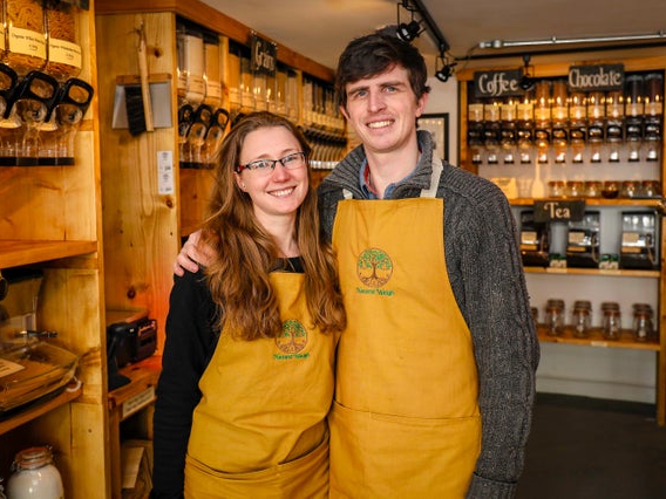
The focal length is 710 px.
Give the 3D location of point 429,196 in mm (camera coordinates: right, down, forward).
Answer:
(236, -130, 1737)

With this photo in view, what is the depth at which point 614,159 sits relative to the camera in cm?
489

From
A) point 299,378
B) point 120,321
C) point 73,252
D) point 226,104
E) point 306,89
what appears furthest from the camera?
point 306,89

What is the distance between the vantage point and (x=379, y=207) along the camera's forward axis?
178 cm

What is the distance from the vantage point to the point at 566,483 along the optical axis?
3750 mm

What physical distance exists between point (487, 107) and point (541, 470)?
8.16 ft

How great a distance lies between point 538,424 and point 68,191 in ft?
11.7

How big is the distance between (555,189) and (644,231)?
2.16 ft

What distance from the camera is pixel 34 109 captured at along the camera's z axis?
2.03 meters

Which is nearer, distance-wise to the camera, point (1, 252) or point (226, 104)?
point (1, 252)

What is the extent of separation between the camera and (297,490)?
1.74 m

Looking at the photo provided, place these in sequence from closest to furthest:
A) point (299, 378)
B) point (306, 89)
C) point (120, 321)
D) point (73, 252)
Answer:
point (299, 378) → point (73, 252) → point (120, 321) → point (306, 89)

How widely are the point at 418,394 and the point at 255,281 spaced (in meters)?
0.47

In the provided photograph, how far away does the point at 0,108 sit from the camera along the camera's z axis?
192 centimetres

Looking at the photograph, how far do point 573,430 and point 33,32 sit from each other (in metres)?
3.95

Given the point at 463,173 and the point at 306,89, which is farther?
the point at 306,89

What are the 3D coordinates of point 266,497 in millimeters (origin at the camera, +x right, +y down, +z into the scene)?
(-157, 586, 1680)

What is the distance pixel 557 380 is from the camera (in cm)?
542

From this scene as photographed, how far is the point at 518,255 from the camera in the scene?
65.4 inches

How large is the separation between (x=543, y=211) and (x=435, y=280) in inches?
133

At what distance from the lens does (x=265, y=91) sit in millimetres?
3865

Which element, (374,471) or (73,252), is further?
(73,252)

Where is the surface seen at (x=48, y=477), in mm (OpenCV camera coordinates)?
(-826, 663, 2065)
